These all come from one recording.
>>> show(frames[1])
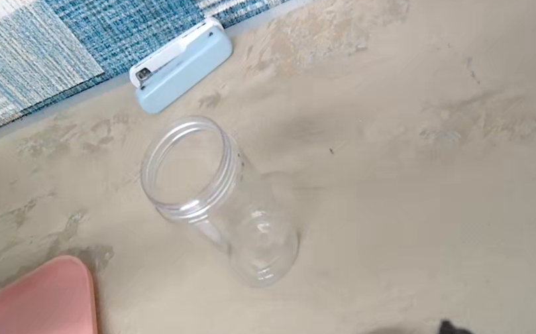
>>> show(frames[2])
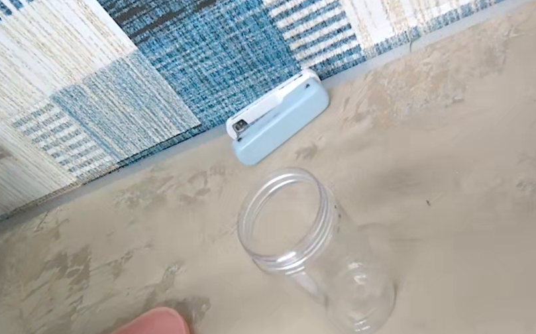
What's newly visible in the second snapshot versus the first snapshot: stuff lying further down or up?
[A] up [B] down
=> [A]
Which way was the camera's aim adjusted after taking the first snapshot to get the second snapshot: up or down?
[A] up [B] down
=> [A]
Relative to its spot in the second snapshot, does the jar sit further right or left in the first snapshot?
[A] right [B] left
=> [B]
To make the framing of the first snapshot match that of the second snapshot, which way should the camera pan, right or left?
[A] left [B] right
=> [A]
